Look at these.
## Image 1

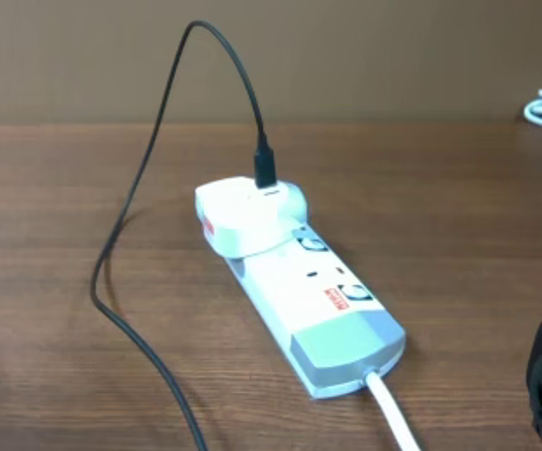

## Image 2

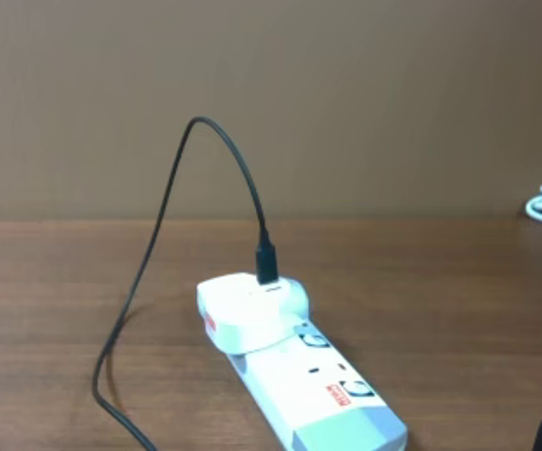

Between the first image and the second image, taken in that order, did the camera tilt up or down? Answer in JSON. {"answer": "up"}
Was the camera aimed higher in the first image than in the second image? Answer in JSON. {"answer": "no"}
